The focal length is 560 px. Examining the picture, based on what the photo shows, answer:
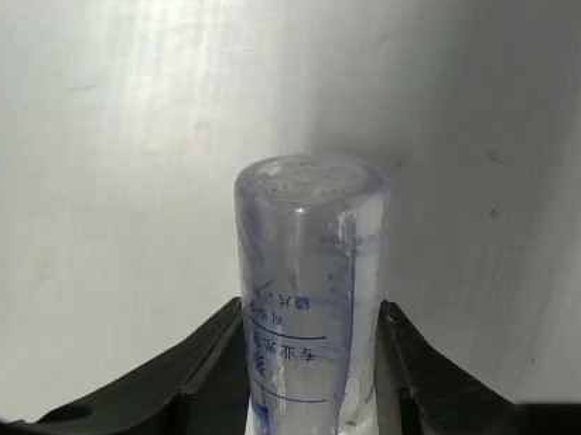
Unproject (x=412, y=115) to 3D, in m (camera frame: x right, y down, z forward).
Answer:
(0.036, -0.030, 0.164)

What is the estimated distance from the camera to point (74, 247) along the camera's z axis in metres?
0.186

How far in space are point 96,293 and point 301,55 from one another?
10.4 centimetres

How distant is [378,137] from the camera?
167 millimetres

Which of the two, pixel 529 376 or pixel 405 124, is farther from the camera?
pixel 529 376

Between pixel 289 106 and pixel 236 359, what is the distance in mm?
80

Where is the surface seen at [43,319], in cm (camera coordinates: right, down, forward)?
(-8.5, 3.6, 19.6)

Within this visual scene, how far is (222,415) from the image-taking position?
105 millimetres

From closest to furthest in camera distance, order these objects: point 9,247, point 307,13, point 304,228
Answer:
point 304,228 < point 307,13 < point 9,247

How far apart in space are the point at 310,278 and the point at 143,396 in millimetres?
46

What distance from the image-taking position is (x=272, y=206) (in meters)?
0.114

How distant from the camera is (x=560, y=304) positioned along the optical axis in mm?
182

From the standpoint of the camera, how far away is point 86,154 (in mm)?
174

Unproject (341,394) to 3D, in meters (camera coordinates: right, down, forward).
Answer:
(0.012, 0.042, 0.130)

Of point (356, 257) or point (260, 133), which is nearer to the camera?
point (356, 257)

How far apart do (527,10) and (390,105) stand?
0.149 ft

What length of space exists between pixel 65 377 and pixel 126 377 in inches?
5.04

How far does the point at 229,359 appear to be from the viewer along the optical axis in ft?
0.362

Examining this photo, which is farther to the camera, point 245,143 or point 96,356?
point 96,356

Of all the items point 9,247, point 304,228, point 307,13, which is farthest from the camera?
point 9,247

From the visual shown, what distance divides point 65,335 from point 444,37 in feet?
0.519

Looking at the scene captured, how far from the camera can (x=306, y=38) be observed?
0.520 ft

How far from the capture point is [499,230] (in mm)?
174
